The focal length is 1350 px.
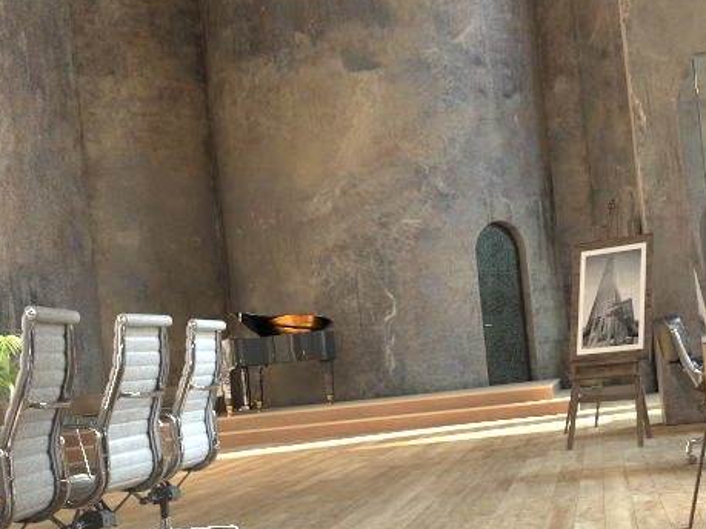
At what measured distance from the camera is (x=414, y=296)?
60.3ft

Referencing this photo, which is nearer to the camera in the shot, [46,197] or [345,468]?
[345,468]

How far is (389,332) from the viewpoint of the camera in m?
18.3

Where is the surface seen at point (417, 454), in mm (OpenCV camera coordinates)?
(539, 1579, 11173)

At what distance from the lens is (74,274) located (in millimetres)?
18602

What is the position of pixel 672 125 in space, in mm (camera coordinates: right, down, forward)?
(2748, -1198, 11474)

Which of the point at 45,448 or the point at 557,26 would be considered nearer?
the point at 45,448

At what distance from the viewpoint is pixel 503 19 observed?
19365mm

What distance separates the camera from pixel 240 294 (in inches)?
782

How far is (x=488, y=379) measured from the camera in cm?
1868

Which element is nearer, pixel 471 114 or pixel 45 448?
pixel 45 448

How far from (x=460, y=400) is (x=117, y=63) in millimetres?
7491

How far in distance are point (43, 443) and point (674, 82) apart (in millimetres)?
8476

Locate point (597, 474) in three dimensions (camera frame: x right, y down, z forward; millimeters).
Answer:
(1429, 1229, 7775)

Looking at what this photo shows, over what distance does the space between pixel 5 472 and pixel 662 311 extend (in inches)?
334

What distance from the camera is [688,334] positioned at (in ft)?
37.2

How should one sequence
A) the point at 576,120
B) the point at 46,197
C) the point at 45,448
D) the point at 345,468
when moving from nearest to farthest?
the point at 45,448 → the point at 345,468 → the point at 46,197 → the point at 576,120

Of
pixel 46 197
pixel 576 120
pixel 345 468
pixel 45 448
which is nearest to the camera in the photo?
pixel 45 448

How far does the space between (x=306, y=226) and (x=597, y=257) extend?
9036 millimetres

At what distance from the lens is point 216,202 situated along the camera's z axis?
816 inches

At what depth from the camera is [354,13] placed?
736 inches

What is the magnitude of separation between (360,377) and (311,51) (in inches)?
178

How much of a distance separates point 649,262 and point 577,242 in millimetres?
10194
